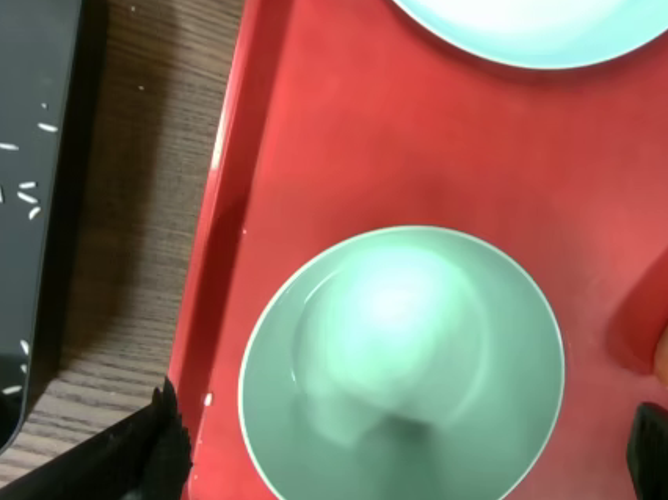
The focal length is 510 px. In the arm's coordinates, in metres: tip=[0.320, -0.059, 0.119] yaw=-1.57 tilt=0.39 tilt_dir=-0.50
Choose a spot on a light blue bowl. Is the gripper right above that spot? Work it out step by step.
Light blue bowl: at (535, 16)
Going straight down, the gripper lands at: (348, 294)
Gap right in the picture ~ 0.079 m
Gap up in the picture ~ 0.120 m
Picture right, in the arm's axes = (cos(yaw), sin(yaw)) = (cos(-1.57), sin(-1.57)) = (0.001, -1.000)
Picture up, in the arm's axes = (-sin(yaw), cos(yaw)) = (1.000, 0.001)
Move = gap right * picture right + gap up * picture up = 0.079 * (0.001, -1.000) + 0.120 * (1.000, 0.001) = (0.120, -0.079) m
New position = tip + move = (0.320, -0.059) + (0.120, -0.079) = (0.440, -0.138) m
Distance to move = sqrt(0.120**2 + (-0.079)**2) = 0.144 m
Lined up (within 0.02 m)? 0.144 >= 0.02, so no
